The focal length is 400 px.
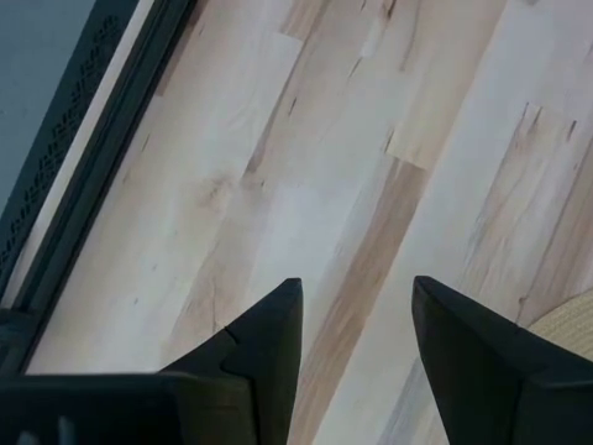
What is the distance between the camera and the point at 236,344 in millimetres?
69

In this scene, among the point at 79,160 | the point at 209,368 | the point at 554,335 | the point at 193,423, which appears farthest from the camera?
the point at 79,160

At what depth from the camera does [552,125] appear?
0.29 metres

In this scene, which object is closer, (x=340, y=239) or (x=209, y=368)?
(x=209, y=368)

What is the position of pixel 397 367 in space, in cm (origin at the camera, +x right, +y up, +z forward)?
(7.5, -10.8, 29.1)

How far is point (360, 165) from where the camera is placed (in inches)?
12.02

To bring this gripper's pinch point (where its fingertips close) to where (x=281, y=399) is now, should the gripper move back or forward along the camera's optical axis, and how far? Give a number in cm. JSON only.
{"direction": "back", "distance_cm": 3.1}

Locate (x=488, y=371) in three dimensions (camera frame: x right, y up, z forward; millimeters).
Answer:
(32, -25, 65)

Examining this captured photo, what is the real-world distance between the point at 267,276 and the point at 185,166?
109 mm

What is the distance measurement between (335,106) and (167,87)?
5.40 inches

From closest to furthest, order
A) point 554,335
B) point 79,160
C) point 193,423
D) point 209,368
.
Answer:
point 193,423
point 209,368
point 554,335
point 79,160

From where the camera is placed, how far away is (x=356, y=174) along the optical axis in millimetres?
305

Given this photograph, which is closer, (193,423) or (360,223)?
(193,423)

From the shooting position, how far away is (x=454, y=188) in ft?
0.97

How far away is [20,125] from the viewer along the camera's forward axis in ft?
4.37

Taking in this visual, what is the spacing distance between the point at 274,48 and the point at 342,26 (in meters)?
0.06

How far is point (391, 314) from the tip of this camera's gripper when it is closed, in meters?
0.20

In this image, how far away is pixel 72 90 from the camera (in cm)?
66.2

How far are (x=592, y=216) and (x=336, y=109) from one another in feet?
0.68

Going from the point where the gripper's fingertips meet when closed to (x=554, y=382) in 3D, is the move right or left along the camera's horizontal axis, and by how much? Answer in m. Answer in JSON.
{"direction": "right", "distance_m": 0.019}

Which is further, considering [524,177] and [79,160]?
[79,160]

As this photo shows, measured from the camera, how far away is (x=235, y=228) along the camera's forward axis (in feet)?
1.03

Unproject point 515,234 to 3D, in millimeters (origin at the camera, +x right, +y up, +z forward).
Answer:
(163, -9, 286)

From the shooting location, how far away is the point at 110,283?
1.063 ft

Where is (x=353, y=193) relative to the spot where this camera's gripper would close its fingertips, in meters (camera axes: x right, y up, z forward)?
(0.028, 0.042, 0.196)

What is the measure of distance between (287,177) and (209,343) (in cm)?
24.8

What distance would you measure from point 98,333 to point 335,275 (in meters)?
0.19
